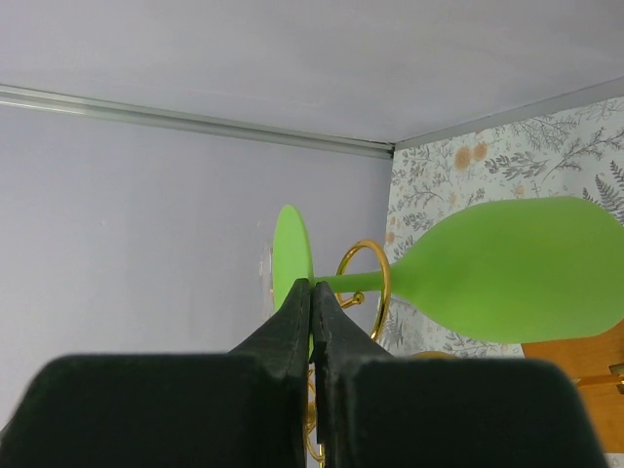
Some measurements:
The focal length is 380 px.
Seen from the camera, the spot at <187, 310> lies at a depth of 80.8 centimeters.
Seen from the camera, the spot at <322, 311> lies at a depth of 10.5 centimeters.
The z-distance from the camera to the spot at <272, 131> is 79.8 centimeters.
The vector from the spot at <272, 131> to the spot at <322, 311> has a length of 74.0 centimeters.
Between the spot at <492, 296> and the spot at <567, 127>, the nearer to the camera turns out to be the spot at <492, 296>.
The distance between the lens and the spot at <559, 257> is 17.3 centimeters.
